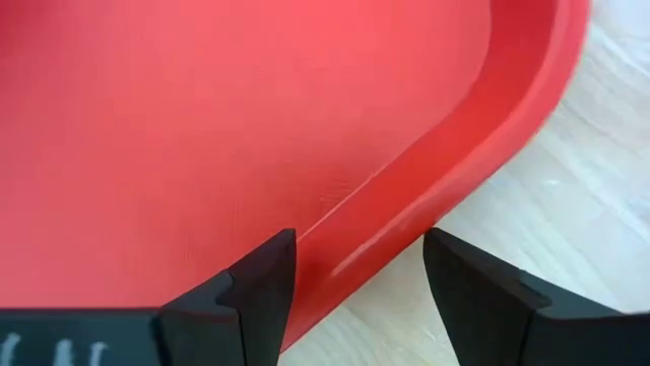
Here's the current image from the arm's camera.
**Question:** What's the distance from my viewpoint to the spot at (345, 265)?
**Answer:** 9.9 centimetres.

**Question:** Is the camera more than 30 centimetres away from the spot at (322, 235)?
**Answer:** No.

**Question:** Would you say the spot at (26, 20) lies more than 30 centimetres from where the camera is?
**Answer:** No.

**Question:** What is the depth value of the spot at (213, 225)?
**Answer:** 12.0 centimetres.

**Question:** How distant is the spot at (213, 225) from the spot at (322, 235)?
**Answer:** 4.1 centimetres.

**Question:** Depth reading at the spot at (9, 176)?
**Answer:** 12.1 centimetres.

